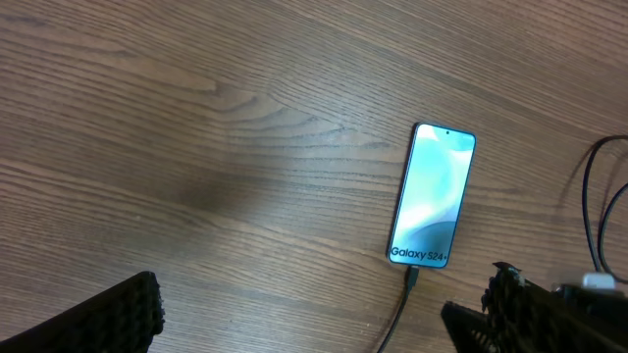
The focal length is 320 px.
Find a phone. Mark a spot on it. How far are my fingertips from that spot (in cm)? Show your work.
Where the fingertips would meet: pixel (311, 290), depth ≈ 9.5 cm
Phone: pixel (444, 146), depth ≈ 34.4 cm
Forward = object depth - fingertip depth = 34.4 - 9.5 = 24.9 cm
Right of the fingertips ≈ 14.1 cm
Down from the fingertips ≈ -6.7 cm
Straight-line distance = √(forward² + right² + down²) = √(24.9² + 14.1² + (-6.7)²) = 29.4 cm
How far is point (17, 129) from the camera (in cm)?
27.6
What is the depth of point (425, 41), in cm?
33.7
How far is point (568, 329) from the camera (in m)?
0.07
